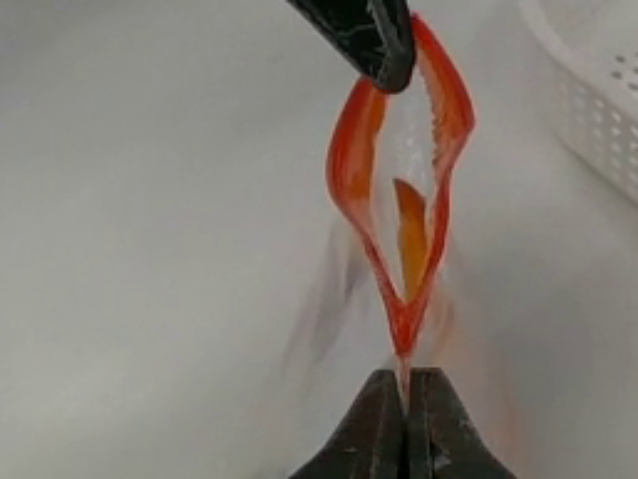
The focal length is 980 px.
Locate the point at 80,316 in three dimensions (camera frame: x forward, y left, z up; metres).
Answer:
(0.455, 0.107, -0.035)

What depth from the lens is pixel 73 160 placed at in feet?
1.655

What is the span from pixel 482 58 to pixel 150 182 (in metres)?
0.189

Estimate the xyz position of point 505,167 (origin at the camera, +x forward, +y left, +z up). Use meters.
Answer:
(0.485, -0.094, 0.036)

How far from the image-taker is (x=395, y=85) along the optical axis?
182 millimetres

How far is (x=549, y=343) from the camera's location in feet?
1.409

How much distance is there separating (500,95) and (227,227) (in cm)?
16.0

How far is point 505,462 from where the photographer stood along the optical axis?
40.1 centimetres

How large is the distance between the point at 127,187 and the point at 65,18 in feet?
0.415

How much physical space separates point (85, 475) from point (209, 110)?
0.650ft

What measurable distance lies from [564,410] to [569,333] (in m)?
0.038

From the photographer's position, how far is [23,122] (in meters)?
0.520

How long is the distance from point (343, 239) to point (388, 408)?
0.347 metres

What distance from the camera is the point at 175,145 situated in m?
0.505

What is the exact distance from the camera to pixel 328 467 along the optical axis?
4.02 inches

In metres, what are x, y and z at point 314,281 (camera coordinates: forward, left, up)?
(0.457, 0.001, -0.020)

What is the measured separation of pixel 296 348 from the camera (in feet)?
1.436

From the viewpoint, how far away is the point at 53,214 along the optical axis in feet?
1.597
